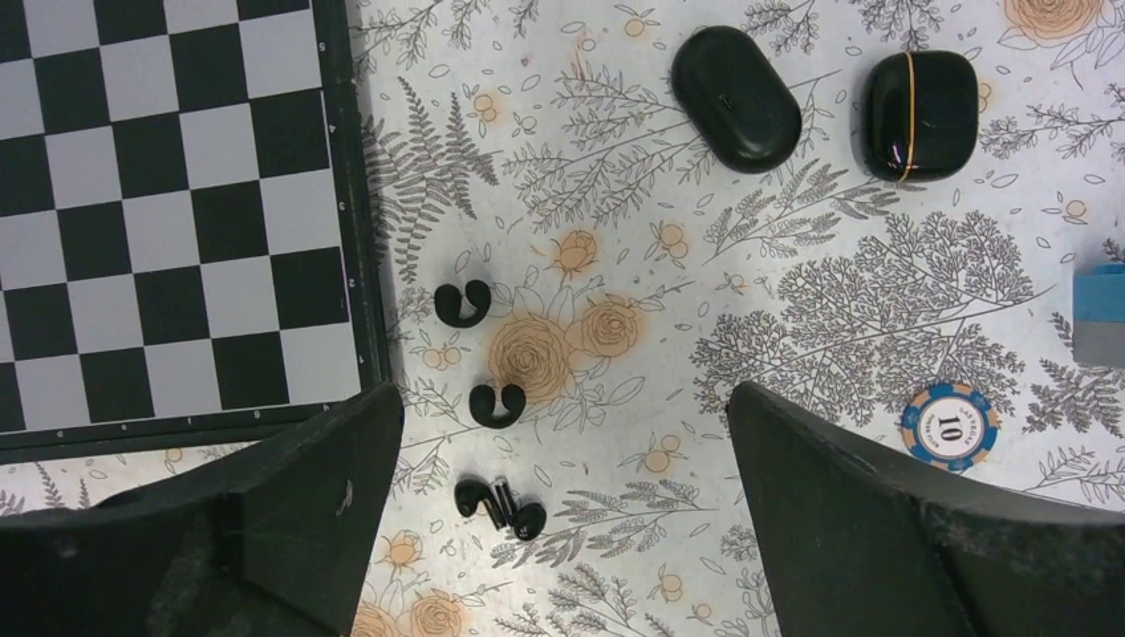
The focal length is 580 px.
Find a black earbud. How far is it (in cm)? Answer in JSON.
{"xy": [447, 297], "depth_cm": 26.9}
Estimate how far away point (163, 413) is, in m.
0.277
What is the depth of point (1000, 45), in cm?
24.8
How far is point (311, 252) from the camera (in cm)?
26.4
